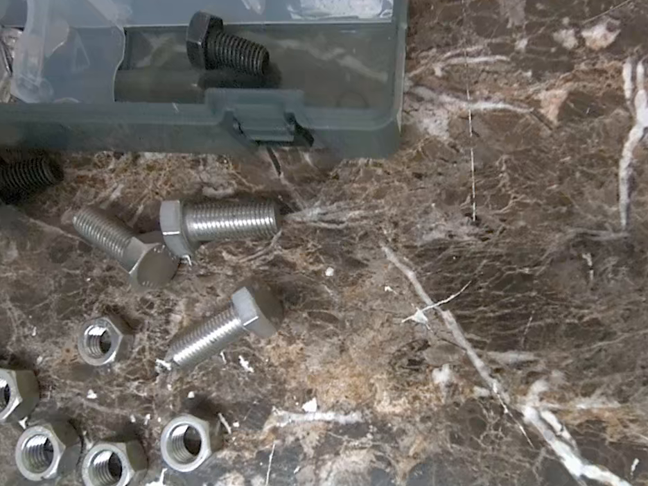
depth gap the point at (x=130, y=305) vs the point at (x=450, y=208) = 33 millimeters.
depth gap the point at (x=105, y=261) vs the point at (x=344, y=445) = 49 millimeters.
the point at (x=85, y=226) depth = 244 millimeters.
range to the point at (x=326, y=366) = 213 millimeters.
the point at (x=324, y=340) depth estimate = 216 millimeters.
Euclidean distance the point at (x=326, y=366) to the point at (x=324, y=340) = 11 millimeters.
